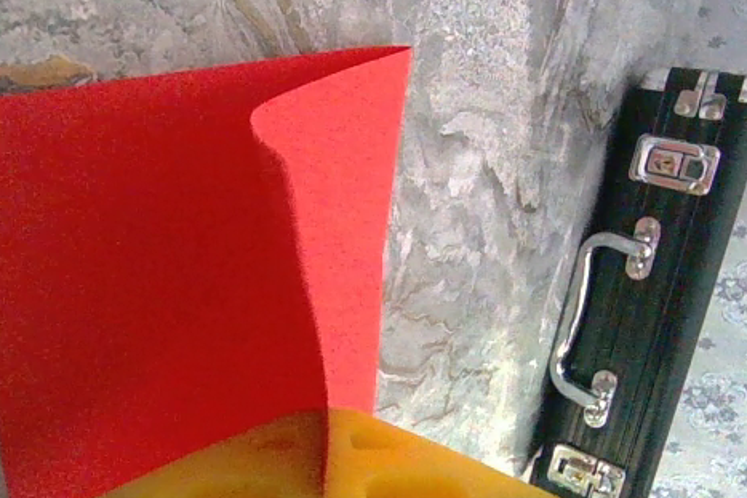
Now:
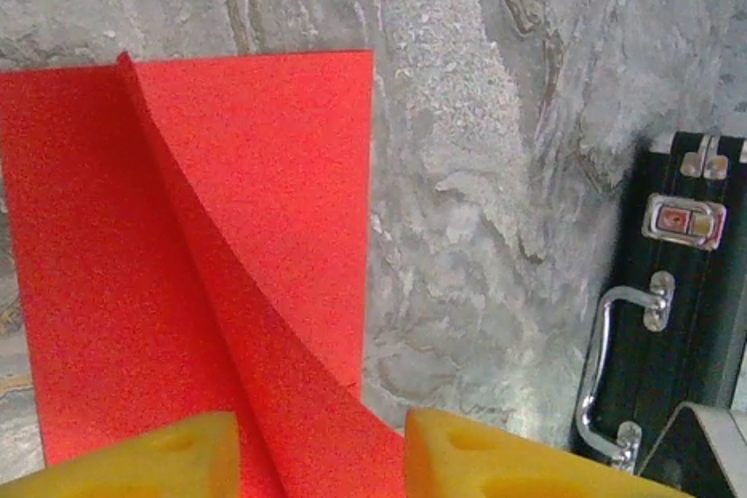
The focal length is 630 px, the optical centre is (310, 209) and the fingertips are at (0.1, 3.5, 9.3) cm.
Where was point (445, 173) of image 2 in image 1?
[451, 114]
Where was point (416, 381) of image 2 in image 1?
[408, 355]
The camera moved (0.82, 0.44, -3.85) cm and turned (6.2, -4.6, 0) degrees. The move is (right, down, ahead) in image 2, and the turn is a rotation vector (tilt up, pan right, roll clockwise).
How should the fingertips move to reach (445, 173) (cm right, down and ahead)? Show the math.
Match in image 1: (451, 114)
Lens distortion: small
Without the rotation = (451, 114) rotated by (-6.2, 4.6, 0) degrees = (503, 182)
Parallax in x = 503 - 445 = 58 px
Pixels from centre = 503 - 310 = 193 px
Depth = (focal length × move right - pixels from centre × move ahead) / parallax = (630 × 0.82 - 193 × (-3.85)) / 58 = (516.6 - (-743.05)) / 58 = 1259.65 / 58 = 21.7 cm
Right of the camera = (x - centre x) × depth / focal length = (445 - 310) × 21.7 / 630 = 4.7 cm
Down from the camera = (y - centre y) × depth / focal length = (173 - 209) × 21.7 / 630 = -1.2 cm
From the fingertips = (right, down, depth) - fingertips = (4.7, -1.2, 21.7) - (0.1, 3.5, 9.3) = (4.6, -4.7, 12.4) cm
Would closing now pinch that exact spot? no
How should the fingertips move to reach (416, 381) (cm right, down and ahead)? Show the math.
Match in image 1: (408, 355)
Lens distortion: small
Without the rotation = (408, 355) rotated by (-6.2, 4.6, 0) degrees = (465, 432)
Parallax in y = 432 - 381 = 51 px
Pixels from centre = 432 - 209 = 223 px
Depth = (focal length × move down - pixels from centre × move ahead) / parallax = (630 × 0.44 - 223 × (-3.85)) / 51 = (277.2 - (-858.55)) / 51 = 1135.75 / 51 = 22.3 cm
Right of the camera = (x - centre x) × depth / focal length = (416 - 310) × 22.3 / 630 = 3.8 cm
Down from the camera = (y - centre y) × depth / focal length = (381 - 209) × 22.3 / 630 = 6.1 cm
From the fingertips = (right, down, depth) - fingertips = (3.8, 6.1, 22.3) - (0.1, 3.5, 9.3) = (3.7, 2.6, 13.0) cm
Would closing now pinch that exact spot? no
